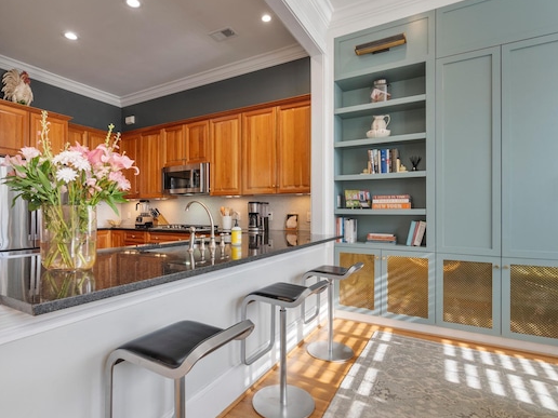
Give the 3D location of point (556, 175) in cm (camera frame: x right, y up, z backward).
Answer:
(214, 26, -265)

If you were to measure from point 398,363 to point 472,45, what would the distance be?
2.73 metres

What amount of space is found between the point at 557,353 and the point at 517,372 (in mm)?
576

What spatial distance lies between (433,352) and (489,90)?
2.24 meters

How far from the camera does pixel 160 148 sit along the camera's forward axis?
15.5ft

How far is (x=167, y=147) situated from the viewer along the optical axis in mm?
4656

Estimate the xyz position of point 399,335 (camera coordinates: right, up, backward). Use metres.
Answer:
(1.09, -1.16, -2.98)

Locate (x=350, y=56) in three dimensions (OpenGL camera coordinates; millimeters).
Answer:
(730, 1573, -3405)

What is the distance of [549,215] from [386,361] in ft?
5.64

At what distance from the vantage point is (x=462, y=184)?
294cm

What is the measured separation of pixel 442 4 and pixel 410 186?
5.43 feet

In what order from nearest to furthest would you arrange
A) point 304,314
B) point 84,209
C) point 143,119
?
point 84,209
point 304,314
point 143,119

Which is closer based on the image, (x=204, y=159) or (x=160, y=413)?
(x=160, y=413)

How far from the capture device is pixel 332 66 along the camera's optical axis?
3475mm

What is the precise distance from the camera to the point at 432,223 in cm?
303

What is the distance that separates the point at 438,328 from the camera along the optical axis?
2999 mm

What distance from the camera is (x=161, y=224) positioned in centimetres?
510

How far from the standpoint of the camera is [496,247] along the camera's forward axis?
2.81 metres

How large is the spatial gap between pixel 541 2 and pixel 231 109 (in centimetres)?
310

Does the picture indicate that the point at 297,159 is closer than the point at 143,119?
Yes

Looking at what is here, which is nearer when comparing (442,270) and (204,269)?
(204,269)

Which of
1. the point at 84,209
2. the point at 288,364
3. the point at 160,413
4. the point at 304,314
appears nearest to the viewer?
the point at 84,209

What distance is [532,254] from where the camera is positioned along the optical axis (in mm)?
2691
